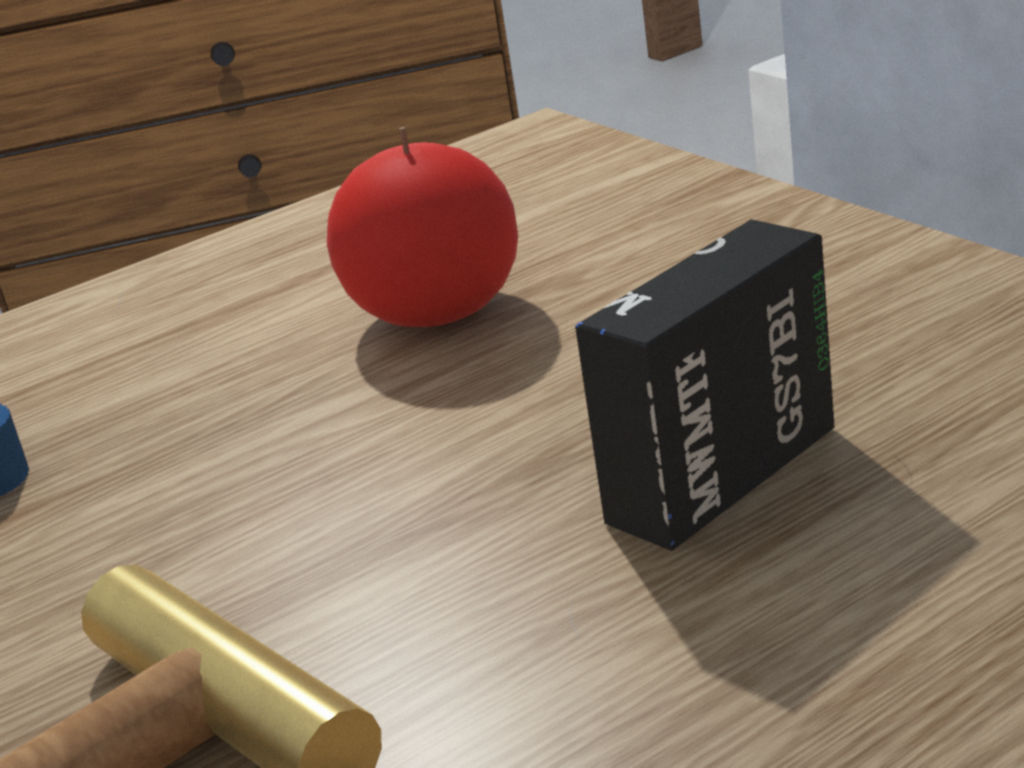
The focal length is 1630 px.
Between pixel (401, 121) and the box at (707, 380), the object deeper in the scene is pixel (401, 121).
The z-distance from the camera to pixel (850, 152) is 96.7 cm.
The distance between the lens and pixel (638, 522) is 50.0 cm.
